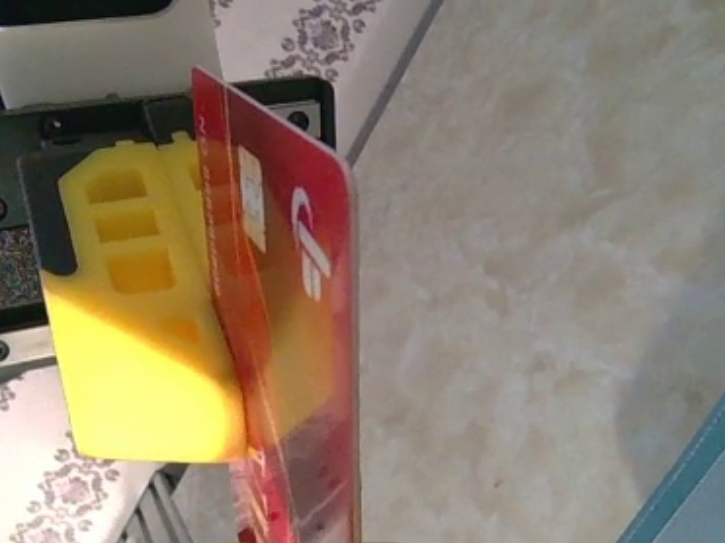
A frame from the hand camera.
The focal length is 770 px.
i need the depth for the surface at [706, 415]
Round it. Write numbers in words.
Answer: thirty-three centimetres
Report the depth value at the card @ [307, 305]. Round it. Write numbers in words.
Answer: eight centimetres
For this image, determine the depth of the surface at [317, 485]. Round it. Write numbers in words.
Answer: eight centimetres
